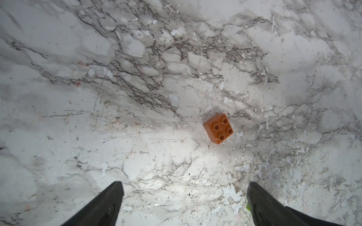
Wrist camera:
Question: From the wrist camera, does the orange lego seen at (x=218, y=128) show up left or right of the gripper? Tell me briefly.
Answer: Going by the photo, right.

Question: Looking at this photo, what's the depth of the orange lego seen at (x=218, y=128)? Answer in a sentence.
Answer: It's 0.177 m away.

